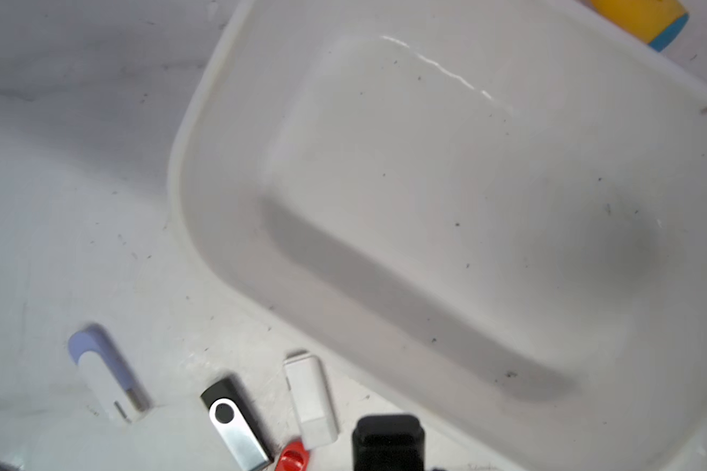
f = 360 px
Between the box at (189, 156) and the white drive at (311, 398), what's the distance? Roughly is fine. Tell me briefly.
Estimated: 13 cm.
What width must the gripper clear to close on the white drive at (311, 398)? Roughly is fine. Answer in a sentence.
I'd say 2 cm.
I want the one farther from the camera, the black drive at (387, 440) or the box. Answer in a sentence.
I think the box.
Work out how long the white drive at (311, 398) is. Roughly is fine. Answer in a sentence.
It comes to about 5 cm.
Taking depth into account, what's the distance between the table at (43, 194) and the black drive at (387, 440)? Roughly is fine. Tell me briefly.
Approximately 26 cm.
